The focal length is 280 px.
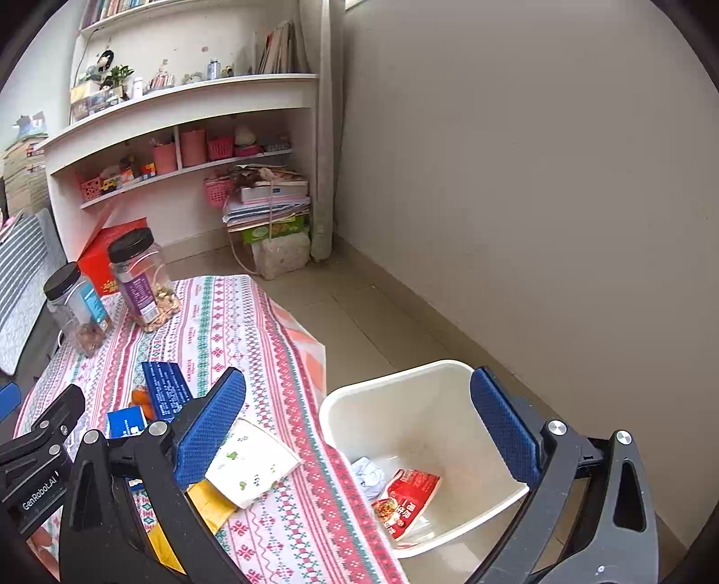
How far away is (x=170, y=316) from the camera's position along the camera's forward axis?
1.410 feet

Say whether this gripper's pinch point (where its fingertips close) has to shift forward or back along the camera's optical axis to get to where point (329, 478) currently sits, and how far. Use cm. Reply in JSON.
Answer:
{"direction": "forward", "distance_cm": 10.0}

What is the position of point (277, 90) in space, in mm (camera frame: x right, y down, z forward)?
(-267, -652, 685)

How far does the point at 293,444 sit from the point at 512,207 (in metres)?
0.551

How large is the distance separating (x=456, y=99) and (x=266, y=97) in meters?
0.582

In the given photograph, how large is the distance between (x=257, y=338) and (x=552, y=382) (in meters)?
0.587

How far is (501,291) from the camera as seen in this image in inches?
21.87

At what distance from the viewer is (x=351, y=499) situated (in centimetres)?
21.5

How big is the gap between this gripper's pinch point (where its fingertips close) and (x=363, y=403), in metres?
0.251

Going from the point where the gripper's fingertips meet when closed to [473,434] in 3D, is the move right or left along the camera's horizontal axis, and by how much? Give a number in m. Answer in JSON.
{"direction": "right", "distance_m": 0.166}

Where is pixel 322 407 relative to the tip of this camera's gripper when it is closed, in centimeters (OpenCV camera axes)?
(-4.6, 10.1, 18.2)

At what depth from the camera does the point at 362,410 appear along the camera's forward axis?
36.2cm

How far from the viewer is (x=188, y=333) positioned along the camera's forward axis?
389mm

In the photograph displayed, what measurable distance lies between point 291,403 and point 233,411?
9.12 inches

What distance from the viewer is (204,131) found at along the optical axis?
83.8 cm

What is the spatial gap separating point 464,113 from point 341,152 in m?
0.583

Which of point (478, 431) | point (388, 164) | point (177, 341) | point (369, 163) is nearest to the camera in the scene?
point (478, 431)

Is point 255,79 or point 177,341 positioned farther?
point 255,79

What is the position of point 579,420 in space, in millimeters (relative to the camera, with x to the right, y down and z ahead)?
(468, 271, 403)

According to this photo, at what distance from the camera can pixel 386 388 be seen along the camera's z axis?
0.355 meters

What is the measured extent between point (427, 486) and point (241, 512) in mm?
330

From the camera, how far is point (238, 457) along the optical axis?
0.205 m

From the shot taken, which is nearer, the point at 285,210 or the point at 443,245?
the point at 443,245

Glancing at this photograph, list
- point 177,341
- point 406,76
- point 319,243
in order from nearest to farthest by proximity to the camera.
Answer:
1. point 177,341
2. point 406,76
3. point 319,243

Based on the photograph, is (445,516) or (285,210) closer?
(445,516)

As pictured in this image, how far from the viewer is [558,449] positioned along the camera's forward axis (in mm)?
52

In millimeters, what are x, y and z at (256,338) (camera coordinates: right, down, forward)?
(-159, 70, 401)
